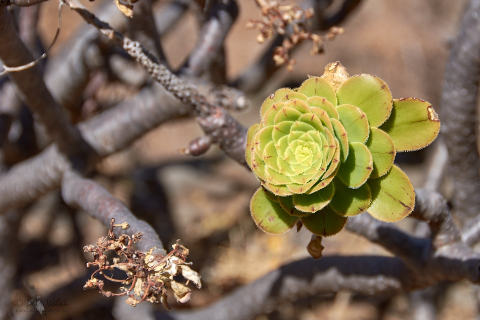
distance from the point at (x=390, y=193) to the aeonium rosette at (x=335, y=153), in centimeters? 4.1 cm
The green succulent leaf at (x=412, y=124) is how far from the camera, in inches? 11.0 in
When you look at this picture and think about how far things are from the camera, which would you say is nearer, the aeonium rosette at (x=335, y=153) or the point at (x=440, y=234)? The aeonium rosette at (x=335, y=153)
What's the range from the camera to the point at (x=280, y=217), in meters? 0.295 m
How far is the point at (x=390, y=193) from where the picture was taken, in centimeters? 28.0 cm
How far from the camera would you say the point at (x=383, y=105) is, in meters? 0.273 m
